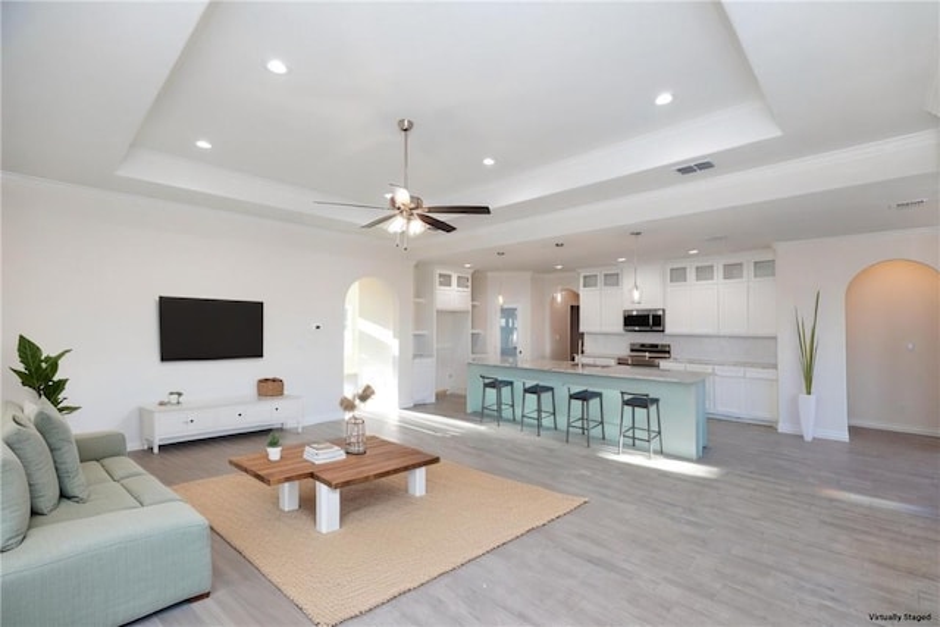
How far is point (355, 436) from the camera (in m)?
4.062
